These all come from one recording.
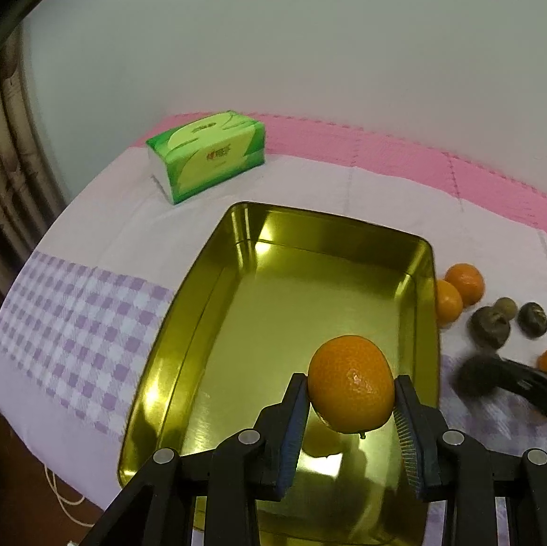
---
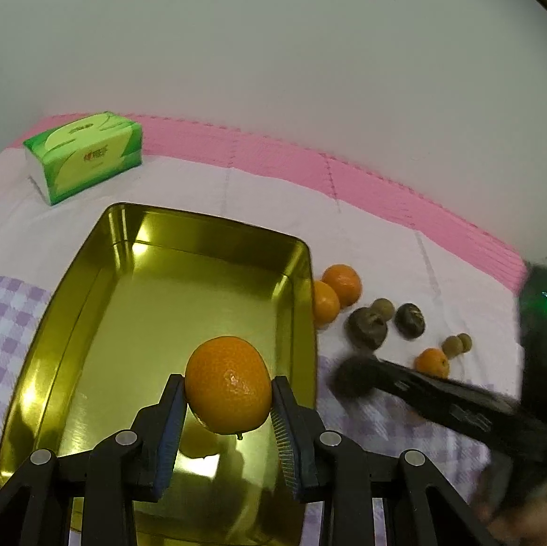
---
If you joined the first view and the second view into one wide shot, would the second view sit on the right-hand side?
yes

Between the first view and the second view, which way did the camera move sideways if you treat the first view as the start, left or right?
right

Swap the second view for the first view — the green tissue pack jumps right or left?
right

